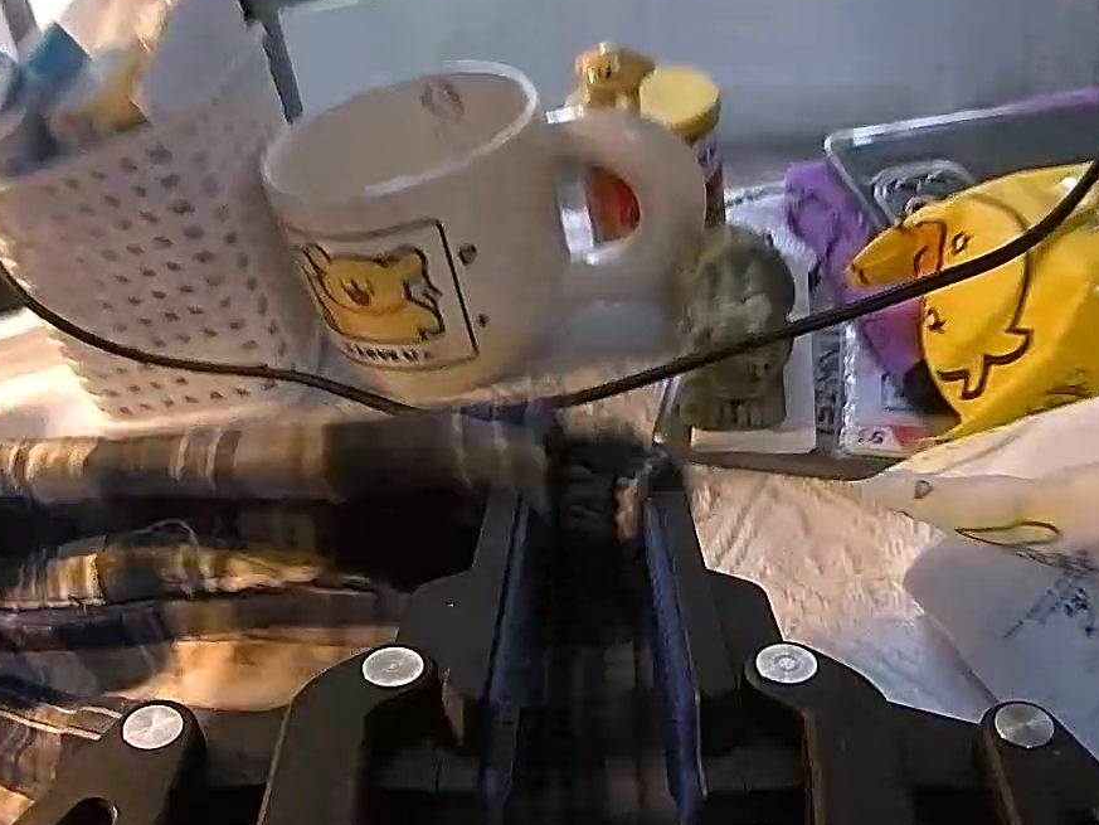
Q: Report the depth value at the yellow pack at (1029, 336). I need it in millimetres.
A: about 151 millimeters
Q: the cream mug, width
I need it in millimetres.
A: about 124 millimeters
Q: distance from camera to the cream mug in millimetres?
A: about 220 millimeters
